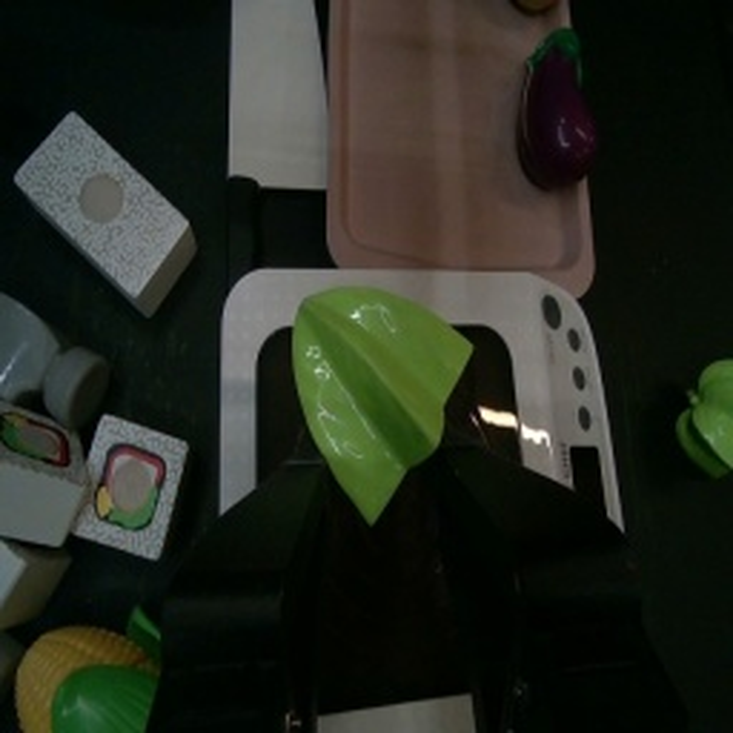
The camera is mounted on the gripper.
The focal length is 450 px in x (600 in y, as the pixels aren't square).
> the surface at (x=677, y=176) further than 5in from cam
yes
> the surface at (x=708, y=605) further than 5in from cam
yes
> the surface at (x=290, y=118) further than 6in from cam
yes
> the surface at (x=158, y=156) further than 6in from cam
yes
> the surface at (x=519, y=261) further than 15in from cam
no
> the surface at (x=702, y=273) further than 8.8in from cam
yes
